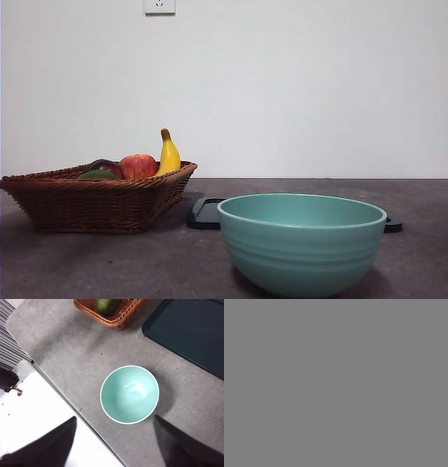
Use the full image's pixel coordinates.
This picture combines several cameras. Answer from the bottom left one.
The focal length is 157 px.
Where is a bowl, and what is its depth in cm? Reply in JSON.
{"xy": [129, 394], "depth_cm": 36.5}
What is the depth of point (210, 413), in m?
0.300
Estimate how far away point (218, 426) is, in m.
0.288
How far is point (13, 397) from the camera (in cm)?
49.6
